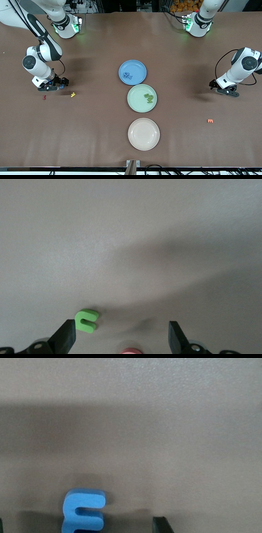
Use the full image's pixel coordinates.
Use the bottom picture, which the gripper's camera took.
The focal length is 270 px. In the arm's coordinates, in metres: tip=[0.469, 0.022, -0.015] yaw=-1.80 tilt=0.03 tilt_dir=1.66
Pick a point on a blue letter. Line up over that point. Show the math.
Blue letter: at (83, 521)
Spot straight below the gripper: (78, 522)
Gap right in the picture ~ 0.003 m
Gap up in the picture ~ 0.008 m
Picture right, in the arm's axes = (cos(yaw), sin(yaw)) = (cos(-1.80), sin(-1.80)) = (-0.227, -0.974)
Picture up, in the arm's axes = (-sin(yaw), cos(yaw)) = (0.974, -0.227)
Move = gap right * picture right + gap up * picture up = 0.003 * (-0.227, -0.974) + 0.008 * (0.974, -0.227) = (0.007, -0.005) m
Target = tip + move = (0.469, 0.022) + (0.007, -0.005) = (0.476, 0.017) m
Distance to move = sqrt(0.007**2 + (-0.005)**2) = 0.009 m
Already lined up (within 0.02 m)? 0.009 < 0.02, so yes
